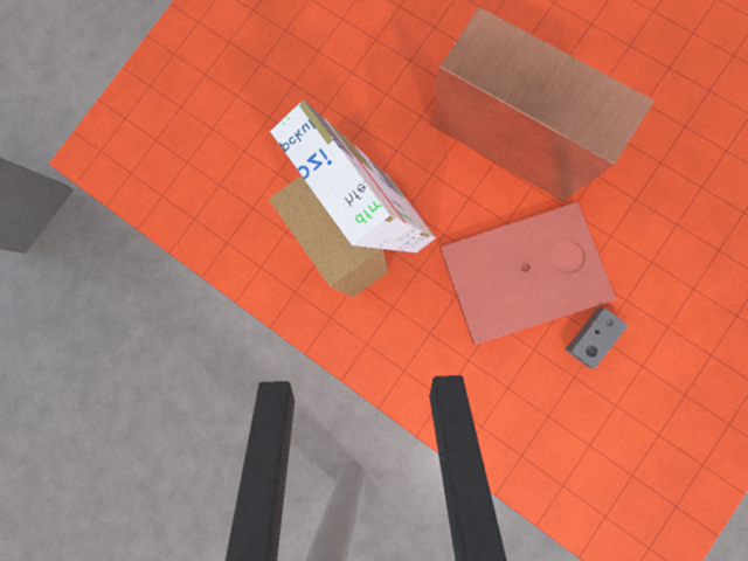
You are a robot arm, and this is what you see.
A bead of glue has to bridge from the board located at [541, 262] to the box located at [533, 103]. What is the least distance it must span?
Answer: Around 0.3 inches.
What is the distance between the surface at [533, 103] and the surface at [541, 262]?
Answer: Around 7.1 inches.
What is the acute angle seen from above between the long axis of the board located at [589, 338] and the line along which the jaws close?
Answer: Around 49°.
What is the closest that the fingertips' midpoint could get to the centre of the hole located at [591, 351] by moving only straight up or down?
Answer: Around 9.1 inches.
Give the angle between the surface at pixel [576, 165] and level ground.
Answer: Around 90°.
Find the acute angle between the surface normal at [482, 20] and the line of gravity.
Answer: Around 0°.
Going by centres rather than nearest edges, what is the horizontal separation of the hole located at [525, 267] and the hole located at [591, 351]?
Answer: Around 4.7 inches.
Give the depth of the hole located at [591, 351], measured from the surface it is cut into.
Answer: Around 0.3 inches.
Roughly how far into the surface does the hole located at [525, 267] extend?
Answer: Around 0.2 inches.
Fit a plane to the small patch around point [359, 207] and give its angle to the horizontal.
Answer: Around 15°.
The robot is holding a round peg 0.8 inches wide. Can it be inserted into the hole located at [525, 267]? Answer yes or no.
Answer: No.
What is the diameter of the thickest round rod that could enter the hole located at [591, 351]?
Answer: Around 0.5 inches.
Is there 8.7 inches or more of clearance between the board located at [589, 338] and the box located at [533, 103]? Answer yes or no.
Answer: No.
